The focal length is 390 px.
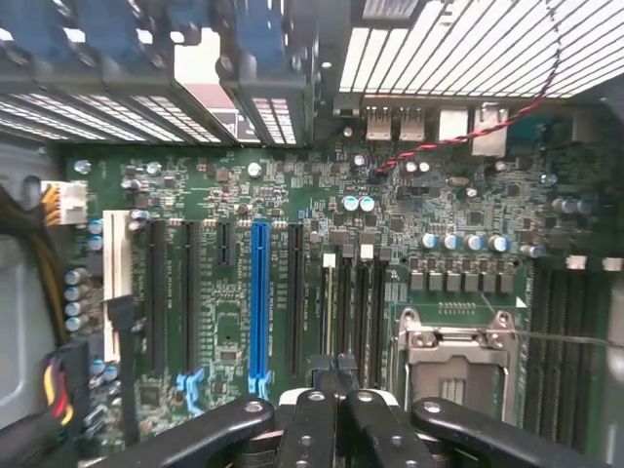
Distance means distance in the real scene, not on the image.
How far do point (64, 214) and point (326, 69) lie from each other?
0.156 m

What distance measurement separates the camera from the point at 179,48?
11.2cm

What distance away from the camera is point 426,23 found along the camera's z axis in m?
0.115

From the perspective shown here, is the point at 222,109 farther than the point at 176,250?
No

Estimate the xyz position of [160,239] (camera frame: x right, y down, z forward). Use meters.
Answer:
(-0.086, 0.000, 0.219)

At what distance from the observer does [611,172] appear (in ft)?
0.727

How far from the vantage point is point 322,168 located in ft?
0.730

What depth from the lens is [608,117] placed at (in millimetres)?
197

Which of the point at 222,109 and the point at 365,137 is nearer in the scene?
the point at 222,109

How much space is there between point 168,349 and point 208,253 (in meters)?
0.063

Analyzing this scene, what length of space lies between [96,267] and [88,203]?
3.8 cm

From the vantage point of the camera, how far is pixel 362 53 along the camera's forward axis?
13.9 centimetres

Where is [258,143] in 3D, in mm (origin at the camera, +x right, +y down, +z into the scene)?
(-29, -53, 216)

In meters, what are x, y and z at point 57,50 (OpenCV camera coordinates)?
(-0.071, -0.053, 0.106)

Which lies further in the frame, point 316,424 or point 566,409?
point 566,409

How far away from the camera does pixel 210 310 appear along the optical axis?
228 mm

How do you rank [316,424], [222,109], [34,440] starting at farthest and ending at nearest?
[34,440]
[222,109]
[316,424]

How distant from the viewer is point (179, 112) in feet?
0.486

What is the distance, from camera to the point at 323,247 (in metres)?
0.225

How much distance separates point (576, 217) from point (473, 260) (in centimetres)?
6.6

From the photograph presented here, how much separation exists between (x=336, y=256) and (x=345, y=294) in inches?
0.89

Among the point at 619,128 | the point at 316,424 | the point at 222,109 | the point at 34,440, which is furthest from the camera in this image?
the point at 619,128

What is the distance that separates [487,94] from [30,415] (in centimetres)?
26.2
